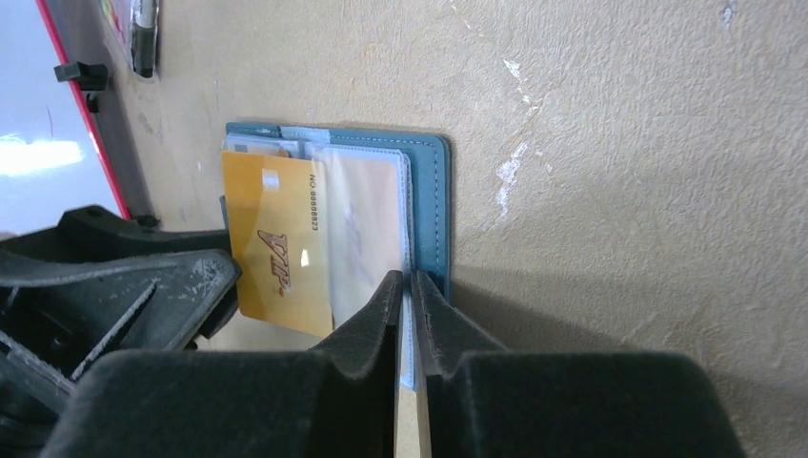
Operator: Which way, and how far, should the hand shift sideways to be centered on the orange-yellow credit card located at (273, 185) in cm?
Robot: 5.8cm to the left.
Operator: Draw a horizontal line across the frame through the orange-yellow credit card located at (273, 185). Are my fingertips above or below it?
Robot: Below.
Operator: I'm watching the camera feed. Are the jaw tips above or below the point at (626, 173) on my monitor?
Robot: Below.
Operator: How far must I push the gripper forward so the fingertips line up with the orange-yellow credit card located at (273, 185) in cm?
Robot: 4.8cm.
